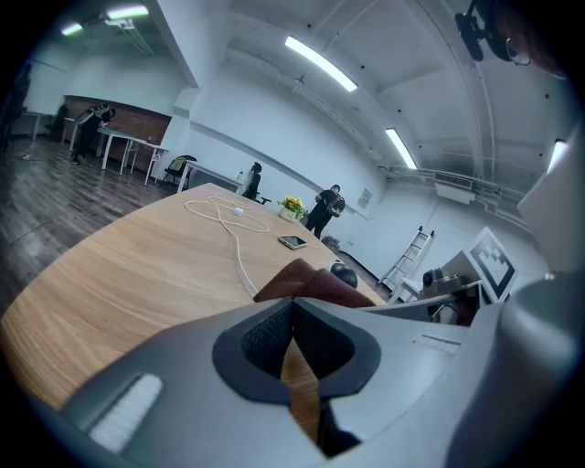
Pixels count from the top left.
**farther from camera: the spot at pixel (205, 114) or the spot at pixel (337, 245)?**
the spot at pixel (337, 245)

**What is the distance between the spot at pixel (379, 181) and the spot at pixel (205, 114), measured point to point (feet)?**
16.4 ft

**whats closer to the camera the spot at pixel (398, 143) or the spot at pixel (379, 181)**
the spot at pixel (398, 143)

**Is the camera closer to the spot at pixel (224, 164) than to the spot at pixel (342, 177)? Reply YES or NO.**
YES

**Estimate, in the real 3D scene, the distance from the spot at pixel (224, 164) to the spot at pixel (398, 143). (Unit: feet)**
11.4 ft

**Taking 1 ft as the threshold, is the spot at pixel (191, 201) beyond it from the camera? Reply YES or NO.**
YES

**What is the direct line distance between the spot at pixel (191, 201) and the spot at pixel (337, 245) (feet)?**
13.4 ft

